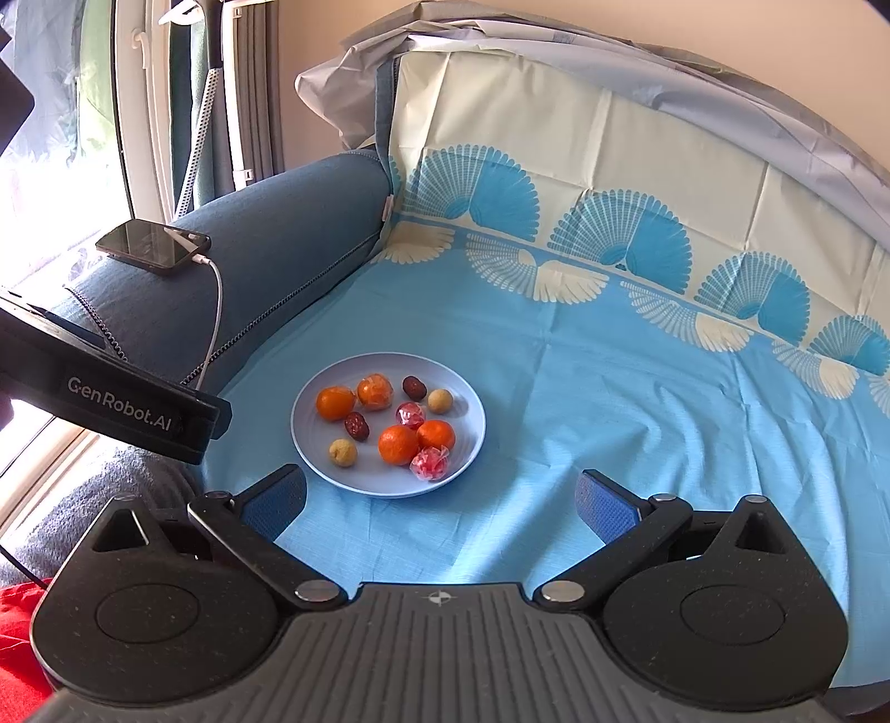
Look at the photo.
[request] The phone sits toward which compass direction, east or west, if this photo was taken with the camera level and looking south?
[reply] East
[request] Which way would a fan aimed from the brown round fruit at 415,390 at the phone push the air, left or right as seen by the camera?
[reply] Left
